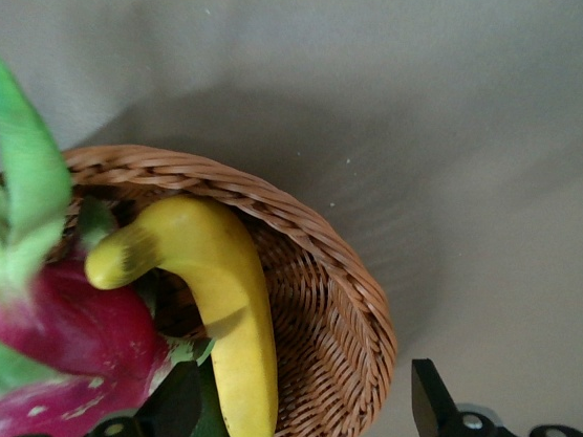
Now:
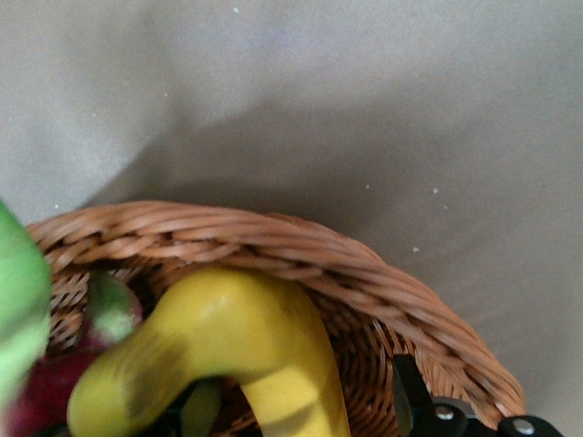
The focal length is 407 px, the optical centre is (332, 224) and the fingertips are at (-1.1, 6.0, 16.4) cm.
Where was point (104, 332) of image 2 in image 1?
[89, 245]
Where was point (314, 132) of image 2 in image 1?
[261, 109]
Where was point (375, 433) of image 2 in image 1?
[296, 349]
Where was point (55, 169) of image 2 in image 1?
[50, 117]
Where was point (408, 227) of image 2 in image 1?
[327, 187]
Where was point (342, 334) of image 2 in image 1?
[273, 265]
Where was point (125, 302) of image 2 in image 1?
[107, 223]
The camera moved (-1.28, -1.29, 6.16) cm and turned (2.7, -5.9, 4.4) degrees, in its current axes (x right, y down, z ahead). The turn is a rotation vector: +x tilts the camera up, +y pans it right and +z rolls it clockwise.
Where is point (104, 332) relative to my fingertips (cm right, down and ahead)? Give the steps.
Match in image 1: (89, 245)
Lens distortion: small
Without the rotation = (89, 245) rotated by (-2.7, 5.9, -4.4) degrees = (145, 279)
Parallax in y = 279 − 332 = -53 px
Pixels from centre = 279 − 224 = 55 px
Depth = (focal length × move down − pixels from centre × move ahead) ÷ parallax = (407 × (-1.29) − 55 × 6.16) ÷ (-53) = (-525.03 − 338.8) ÷ (-53) = -863.83 ÷ (-53) = 16.3 cm
Right of the camera = (x − centre x) × depth ÷ focal length = (104 − 332) × 16.3 ÷ 407 = -9.1 cm
Down from the camera = (y − centre y) × depth ÷ focal length = (332 − 224) × 16.3 ÷ 407 = 4.3 cm
Offset = (right, down, depth) − fingertips = (-9.1, 4.3, 16.3) − (-1.1, 6.0, 16.4) = (-8.0, -1.7, -0.1) cm
Would closing now pinch that exact spot? no
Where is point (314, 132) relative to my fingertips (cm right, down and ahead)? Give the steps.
Match in image 1: (261, 109)
Lens distortion: small
Without the rotation = (261, 109) rotated by (-2.7, 5.9, -4.4) degrees = (296, 135)
Parallax in x = 296 − 314 = -18 px
Pixels from centre = 296 − 332 = -36 px
Depth = (focal length × move right − pixels from centre × move ahead) ÷ parallax = (407 × (-1.28) − (-36) × 6.16) ÷ (-18) = (-520.96 − (-221.76)) ÷ (-18) = -299.2 ÷ (-18) = 16.6 cm
Right of the camera = (x − centre x) × depth ÷ focal length = (314 − 332) × 16.6 ÷ 407 = -0.7 cm
Down from the camera = (y − centre y) × depth ÷ focal length = (132 − 224) × 16.6 ÷ 407 = -3.8 cm
Offset = (right, down, depth) − fingertips = (-0.7, -3.8, 16.6) − (-1.1, 6.0, 16.4) = (0.4, -9.8, 0.2) cm
Would closing now pinch that exact spot? no
